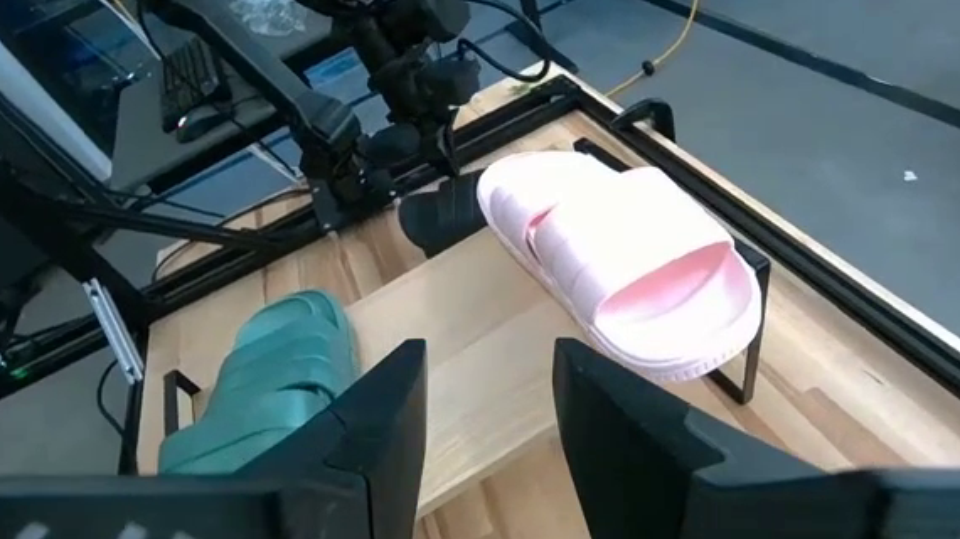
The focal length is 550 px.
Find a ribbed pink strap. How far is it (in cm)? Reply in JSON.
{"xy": [630, 223], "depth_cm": 32.1}
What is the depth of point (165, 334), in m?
0.786
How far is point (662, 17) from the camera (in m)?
2.819
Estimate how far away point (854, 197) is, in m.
1.674
